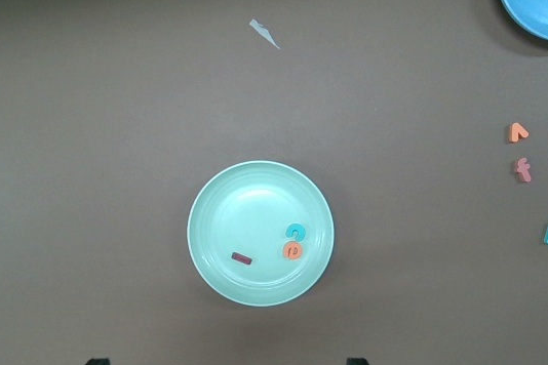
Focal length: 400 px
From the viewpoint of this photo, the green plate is 0.555 metres away.
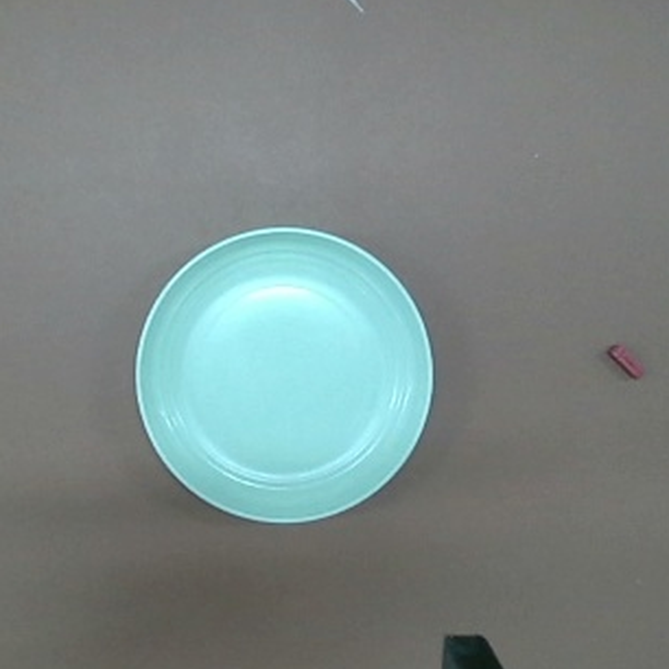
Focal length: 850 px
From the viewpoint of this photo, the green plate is 0.585 metres away.
